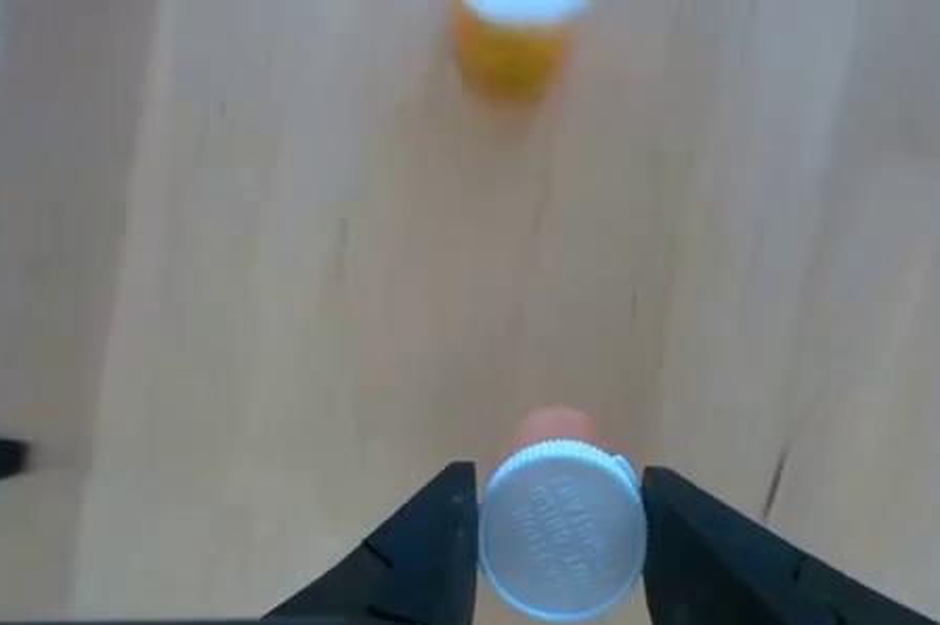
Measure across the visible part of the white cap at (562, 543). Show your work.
True size ≈ 2.6 cm
Opposite edges: (562, 441), (562, 621)
Size in pixels = 621 − 441 = 180 px
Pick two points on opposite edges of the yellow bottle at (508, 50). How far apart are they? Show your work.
True size ≈ 3.7 cm
Opposite edges: (458, 50), (567, 50)
Size in pixels = 567 − 458 = 109 px
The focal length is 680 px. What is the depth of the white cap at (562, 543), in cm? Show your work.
Distance from the camera = focal length × true size / size in pixels = 680 × 2.6 / 180 = 9.8 cm
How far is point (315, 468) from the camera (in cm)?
23.7
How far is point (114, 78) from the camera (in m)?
0.225
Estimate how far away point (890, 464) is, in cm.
24.6
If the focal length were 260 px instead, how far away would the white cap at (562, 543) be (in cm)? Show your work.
Distance from the camera = focal length × true size / size in pixels = 260 × 2.6 / 180 = 3.8 cm
